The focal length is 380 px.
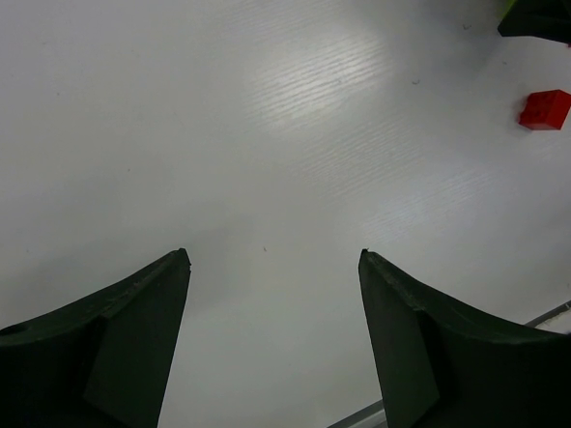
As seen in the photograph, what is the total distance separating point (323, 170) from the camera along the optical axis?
339mm

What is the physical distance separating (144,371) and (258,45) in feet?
0.897

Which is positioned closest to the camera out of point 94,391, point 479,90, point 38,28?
point 94,391

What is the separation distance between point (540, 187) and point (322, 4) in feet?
0.929

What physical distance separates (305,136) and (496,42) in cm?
19.9

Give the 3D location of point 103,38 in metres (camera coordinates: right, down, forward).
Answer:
(-0.140, -0.135, 0.290)

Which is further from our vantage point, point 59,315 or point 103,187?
point 103,187

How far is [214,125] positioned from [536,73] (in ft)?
1.011

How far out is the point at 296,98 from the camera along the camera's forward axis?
1.059 feet

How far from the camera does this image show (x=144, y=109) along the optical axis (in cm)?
30.5

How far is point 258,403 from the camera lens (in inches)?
14.80

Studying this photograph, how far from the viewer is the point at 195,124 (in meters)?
0.313

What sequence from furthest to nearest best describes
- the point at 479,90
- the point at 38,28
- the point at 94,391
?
the point at 479,90 > the point at 38,28 > the point at 94,391

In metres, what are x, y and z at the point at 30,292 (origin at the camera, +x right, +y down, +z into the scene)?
(-0.215, 0.066, 0.318)

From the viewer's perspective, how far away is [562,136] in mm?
374

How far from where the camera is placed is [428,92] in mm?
341

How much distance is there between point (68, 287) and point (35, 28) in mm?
205

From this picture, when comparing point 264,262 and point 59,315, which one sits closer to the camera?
point 59,315

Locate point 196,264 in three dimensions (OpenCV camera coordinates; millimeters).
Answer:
(-79, 45, 337)

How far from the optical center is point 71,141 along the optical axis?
30.1cm

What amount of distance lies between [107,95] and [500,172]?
1.198 ft

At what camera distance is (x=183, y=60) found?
0.991ft

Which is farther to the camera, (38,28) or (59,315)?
(38,28)
